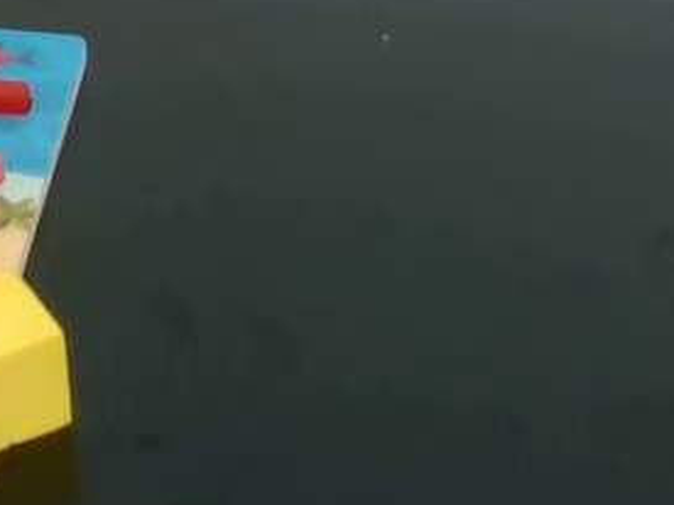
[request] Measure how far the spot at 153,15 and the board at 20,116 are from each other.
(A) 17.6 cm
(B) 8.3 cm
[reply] (B)
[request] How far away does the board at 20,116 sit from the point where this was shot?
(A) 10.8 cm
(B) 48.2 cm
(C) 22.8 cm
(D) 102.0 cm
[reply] (B)
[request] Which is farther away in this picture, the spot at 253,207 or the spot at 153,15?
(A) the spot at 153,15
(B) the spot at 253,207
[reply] (A)
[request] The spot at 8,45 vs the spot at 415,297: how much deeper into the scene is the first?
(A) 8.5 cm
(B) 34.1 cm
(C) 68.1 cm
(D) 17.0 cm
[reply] (A)
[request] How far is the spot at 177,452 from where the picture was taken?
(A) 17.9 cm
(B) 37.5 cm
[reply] (B)
